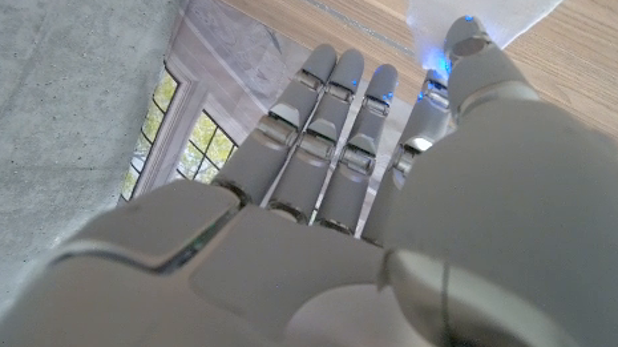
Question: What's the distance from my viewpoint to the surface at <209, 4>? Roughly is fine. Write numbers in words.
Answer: Seven hundred twenty-six millimetres

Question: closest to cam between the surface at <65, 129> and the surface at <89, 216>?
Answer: The surface at <65, 129>

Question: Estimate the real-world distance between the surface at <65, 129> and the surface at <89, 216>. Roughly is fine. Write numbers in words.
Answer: Three hundred millimetres

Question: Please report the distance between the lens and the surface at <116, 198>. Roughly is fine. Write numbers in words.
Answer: One thousand thirty-one millimetres

